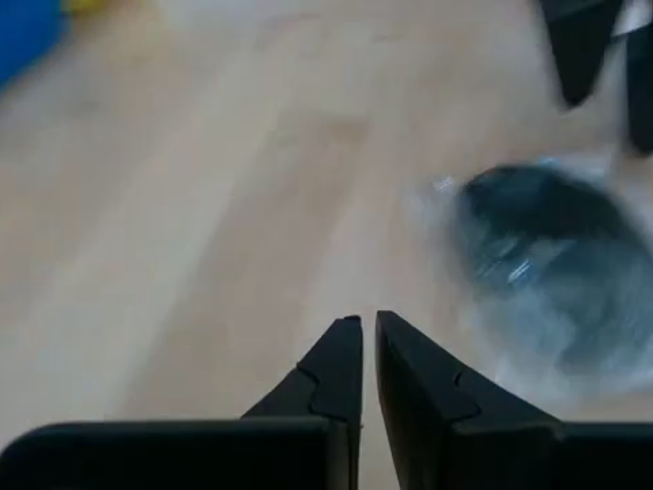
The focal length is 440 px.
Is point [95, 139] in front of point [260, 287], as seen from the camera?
no
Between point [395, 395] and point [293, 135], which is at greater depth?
point [293, 135]
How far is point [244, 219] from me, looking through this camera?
18.9 cm
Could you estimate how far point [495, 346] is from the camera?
15.5 cm
